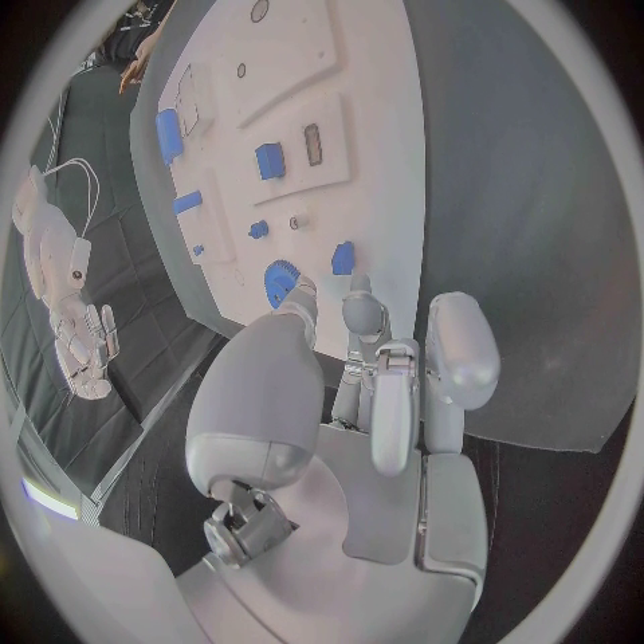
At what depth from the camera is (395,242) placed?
4.95 inches

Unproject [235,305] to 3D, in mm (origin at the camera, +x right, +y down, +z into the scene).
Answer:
(-158, -26, 297)

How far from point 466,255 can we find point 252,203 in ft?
0.65

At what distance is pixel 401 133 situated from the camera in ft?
0.28

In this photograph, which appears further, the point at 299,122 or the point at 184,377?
the point at 184,377

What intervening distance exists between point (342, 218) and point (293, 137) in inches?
2.62

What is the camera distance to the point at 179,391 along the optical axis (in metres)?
1.01

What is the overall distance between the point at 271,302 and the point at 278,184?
0.344 ft

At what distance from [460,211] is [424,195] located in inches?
1.11

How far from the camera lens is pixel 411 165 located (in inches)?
3.66

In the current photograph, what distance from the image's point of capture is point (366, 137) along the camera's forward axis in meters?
0.10

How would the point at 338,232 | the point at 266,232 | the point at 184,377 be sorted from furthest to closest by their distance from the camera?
the point at 184,377 > the point at 266,232 > the point at 338,232

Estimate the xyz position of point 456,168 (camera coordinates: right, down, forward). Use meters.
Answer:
(0.086, -0.081, 0.083)

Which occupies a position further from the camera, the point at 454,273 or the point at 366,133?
the point at 454,273

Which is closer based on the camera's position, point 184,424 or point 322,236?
point 322,236

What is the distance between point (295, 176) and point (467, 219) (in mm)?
133

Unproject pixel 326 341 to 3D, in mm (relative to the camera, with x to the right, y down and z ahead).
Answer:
(2, 18, 217)

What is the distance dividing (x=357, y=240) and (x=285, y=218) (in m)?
0.07

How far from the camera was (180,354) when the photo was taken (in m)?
1.12

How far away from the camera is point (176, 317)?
41.88 inches

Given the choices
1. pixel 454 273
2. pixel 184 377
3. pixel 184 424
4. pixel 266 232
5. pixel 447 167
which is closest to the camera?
pixel 447 167

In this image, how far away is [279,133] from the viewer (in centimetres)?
11.5

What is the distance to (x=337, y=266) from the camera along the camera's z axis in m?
0.13
